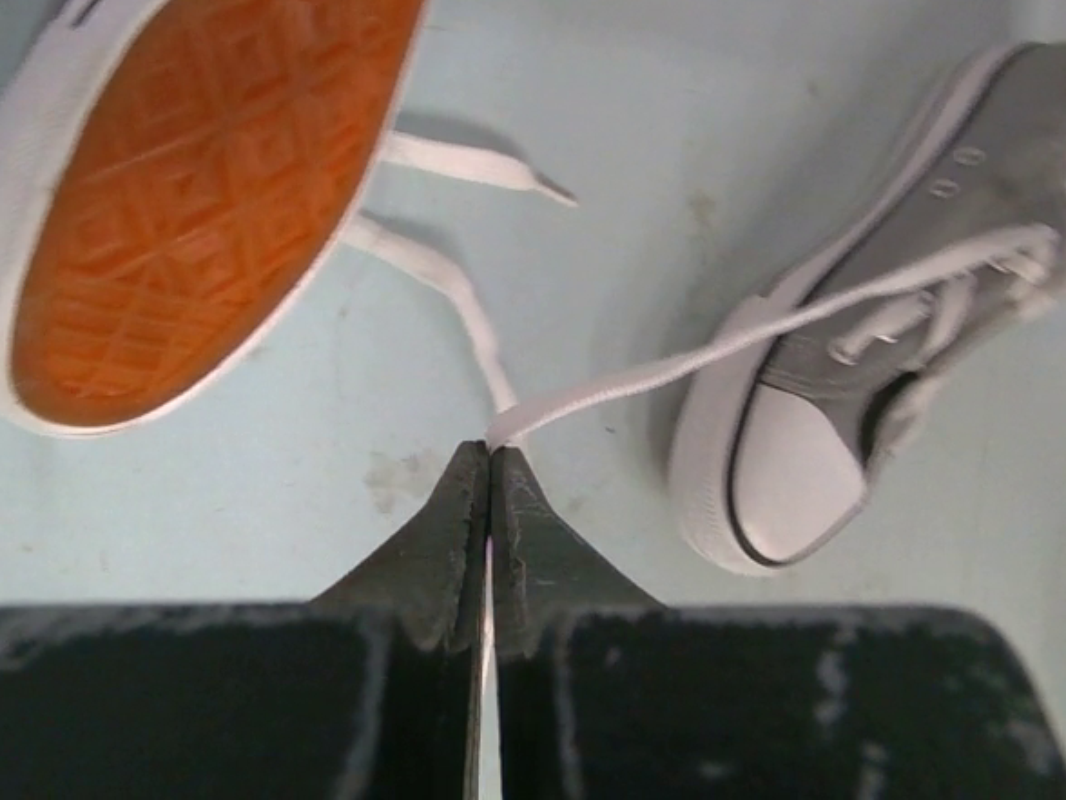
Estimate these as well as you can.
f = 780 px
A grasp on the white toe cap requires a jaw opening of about 44 mm.
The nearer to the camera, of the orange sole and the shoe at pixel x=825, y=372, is the orange sole.
